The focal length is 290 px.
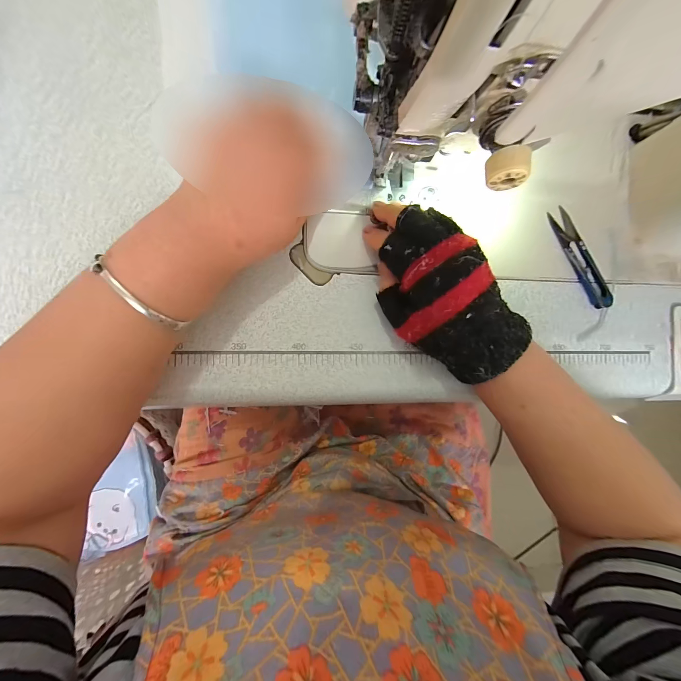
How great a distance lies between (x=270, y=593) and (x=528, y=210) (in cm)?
37.4

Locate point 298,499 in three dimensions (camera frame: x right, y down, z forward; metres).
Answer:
(-0.044, 0.168, 0.301)

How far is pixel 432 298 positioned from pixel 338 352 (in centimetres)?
9.2

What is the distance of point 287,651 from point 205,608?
0.057 meters

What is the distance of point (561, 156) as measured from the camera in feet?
0.950

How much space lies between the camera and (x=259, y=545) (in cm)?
20.7

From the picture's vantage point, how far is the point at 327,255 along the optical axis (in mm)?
252

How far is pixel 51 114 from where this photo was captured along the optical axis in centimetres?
22.7

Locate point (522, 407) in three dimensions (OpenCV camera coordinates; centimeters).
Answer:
(14.3, 5.2, 22.5)

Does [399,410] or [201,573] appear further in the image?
[399,410]

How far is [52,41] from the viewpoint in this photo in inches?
9.03

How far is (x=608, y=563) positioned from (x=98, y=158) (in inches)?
19.70

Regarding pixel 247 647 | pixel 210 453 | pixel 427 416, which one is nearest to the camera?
pixel 247 647

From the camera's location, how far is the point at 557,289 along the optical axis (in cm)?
27.7

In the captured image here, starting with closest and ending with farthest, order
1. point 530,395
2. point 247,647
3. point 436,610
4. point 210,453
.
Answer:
point 247,647 → point 436,610 → point 530,395 → point 210,453

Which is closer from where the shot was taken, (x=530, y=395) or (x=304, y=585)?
(x=304, y=585)

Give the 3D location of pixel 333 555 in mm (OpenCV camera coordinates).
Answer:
(-5, 145, 192)

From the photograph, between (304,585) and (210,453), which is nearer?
(304,585)

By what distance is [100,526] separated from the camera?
0.498 m

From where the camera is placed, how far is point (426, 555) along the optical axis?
0.200m

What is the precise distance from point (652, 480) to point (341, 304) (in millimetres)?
272

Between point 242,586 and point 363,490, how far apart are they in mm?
182

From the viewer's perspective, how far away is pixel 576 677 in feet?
0.491
